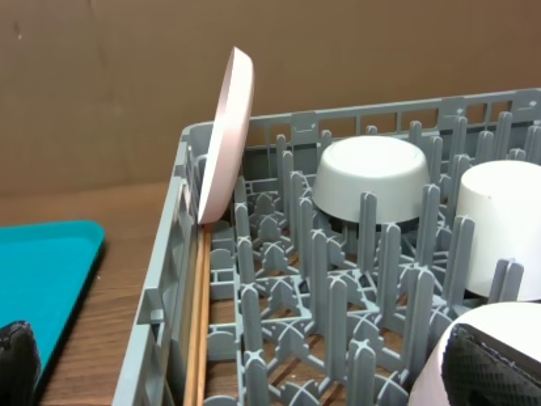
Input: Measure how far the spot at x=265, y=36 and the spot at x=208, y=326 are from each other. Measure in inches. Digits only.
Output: 15.1
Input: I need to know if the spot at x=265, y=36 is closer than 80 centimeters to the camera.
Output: Yes.
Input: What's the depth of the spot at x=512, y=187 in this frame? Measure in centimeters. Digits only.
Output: 29.7
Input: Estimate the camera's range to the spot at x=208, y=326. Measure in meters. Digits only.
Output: 0.328
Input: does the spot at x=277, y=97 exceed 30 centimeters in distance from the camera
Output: Yes.
